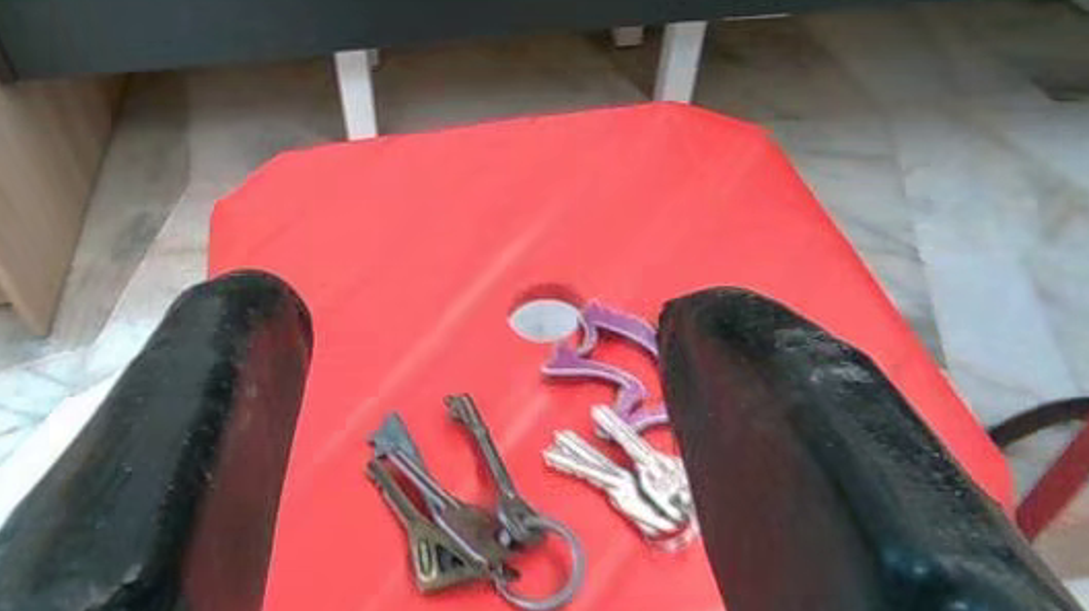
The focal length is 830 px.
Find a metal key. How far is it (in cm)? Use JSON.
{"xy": [661, 476], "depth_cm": 24.5}
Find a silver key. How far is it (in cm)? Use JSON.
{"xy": [575, 457], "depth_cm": 25.4}
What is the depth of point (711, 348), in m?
0.09
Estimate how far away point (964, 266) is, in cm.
89.8
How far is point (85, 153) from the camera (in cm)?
103.3
